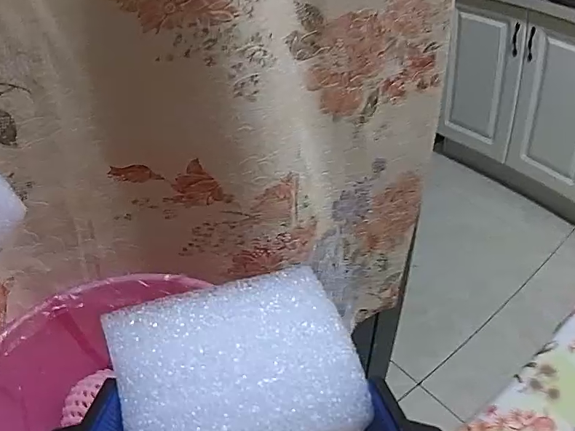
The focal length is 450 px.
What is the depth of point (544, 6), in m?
1.055
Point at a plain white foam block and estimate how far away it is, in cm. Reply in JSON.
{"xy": [240, 382], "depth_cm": 10.9}
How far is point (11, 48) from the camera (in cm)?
23.5
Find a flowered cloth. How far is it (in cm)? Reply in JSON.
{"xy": [180, 15], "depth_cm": 25.3}
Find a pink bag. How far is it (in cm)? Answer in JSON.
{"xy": [14, 392], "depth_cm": 31.2}
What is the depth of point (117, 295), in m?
0.342
